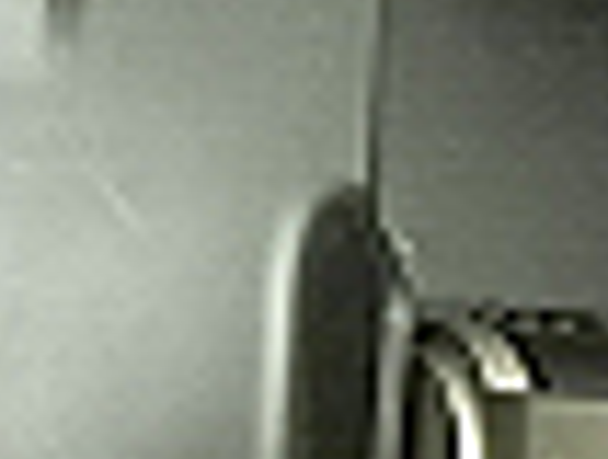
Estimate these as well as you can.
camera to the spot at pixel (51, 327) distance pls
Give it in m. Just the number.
0.384
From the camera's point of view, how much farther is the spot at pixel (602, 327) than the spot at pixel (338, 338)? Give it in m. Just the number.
0.089
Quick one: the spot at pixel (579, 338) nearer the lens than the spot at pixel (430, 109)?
Yes.
